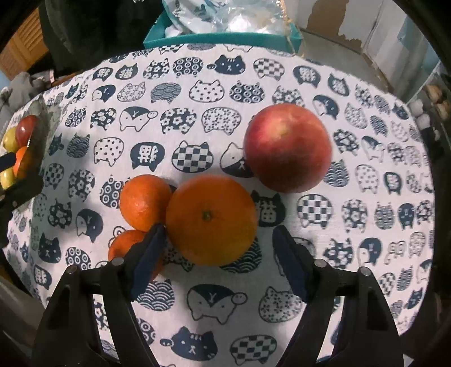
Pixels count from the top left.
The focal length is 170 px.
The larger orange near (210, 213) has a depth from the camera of 0.100 m.
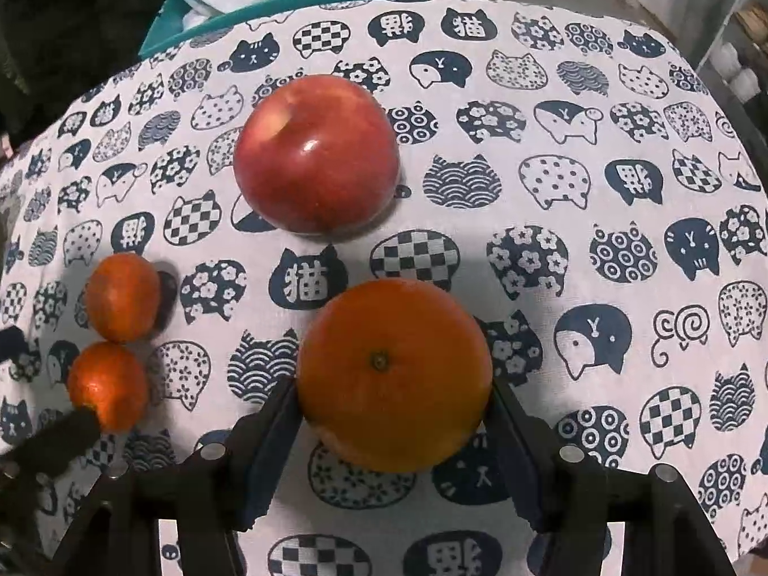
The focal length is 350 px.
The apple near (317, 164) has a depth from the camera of 0.116 m.
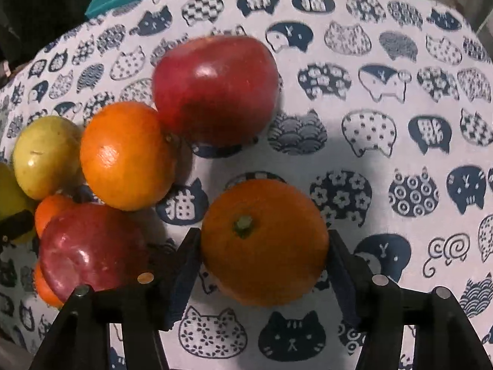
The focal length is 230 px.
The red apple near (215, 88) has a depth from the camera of 0.098 m.
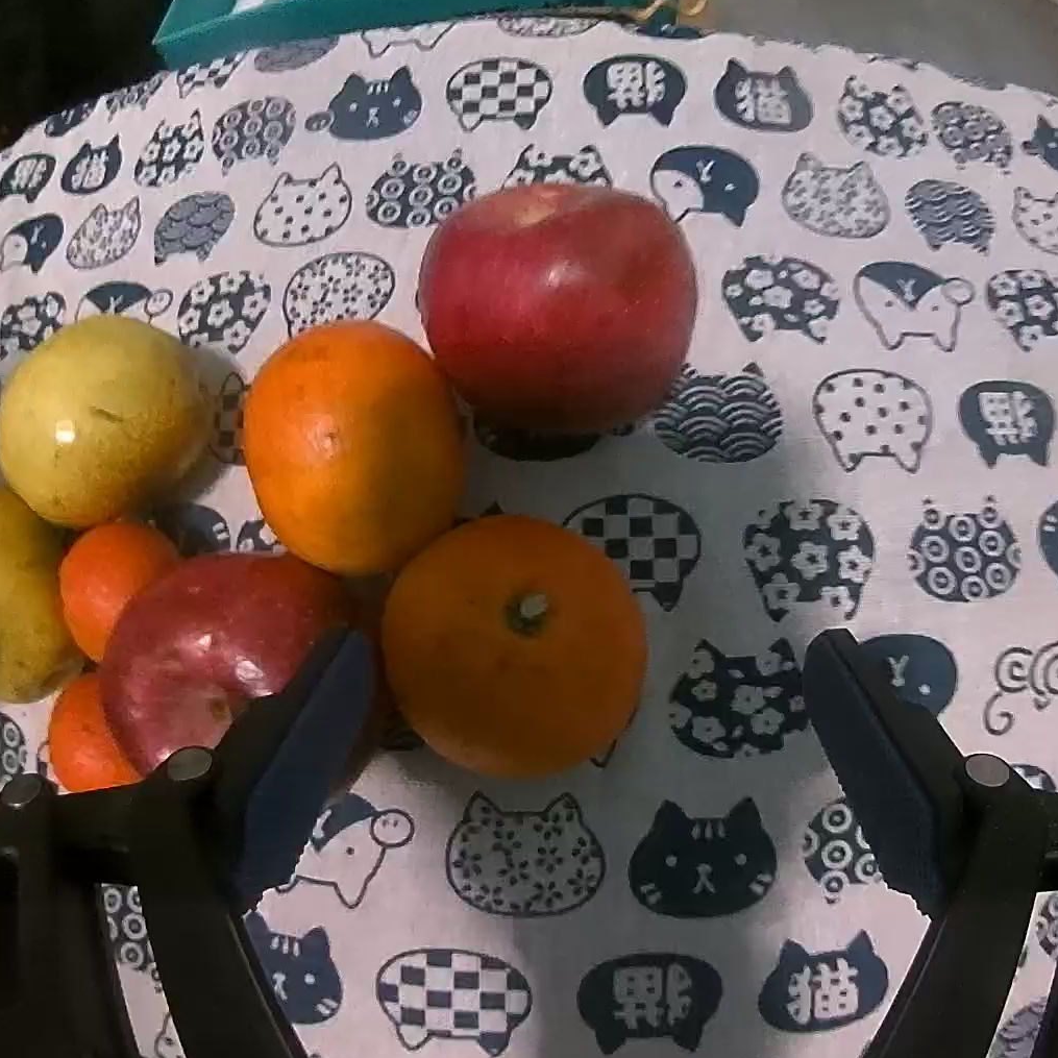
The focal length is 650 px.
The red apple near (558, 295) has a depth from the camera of 0.139 m.
